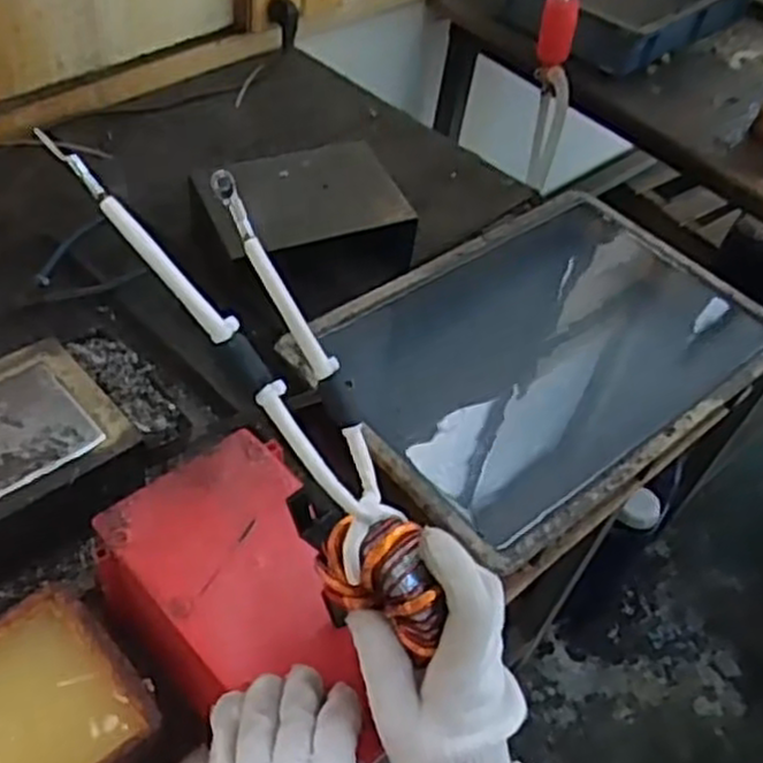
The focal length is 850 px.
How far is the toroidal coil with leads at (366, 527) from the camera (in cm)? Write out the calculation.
Endpoints: (39, 131), (338, 620)
True span ≈ 29.4 cm
Apparent span = √((338 − 39)² + (620 − 131)²) = 573 px
Distance = focal length × true span / apparent span = 850 × 29.4 / 573 = 43.6 cm
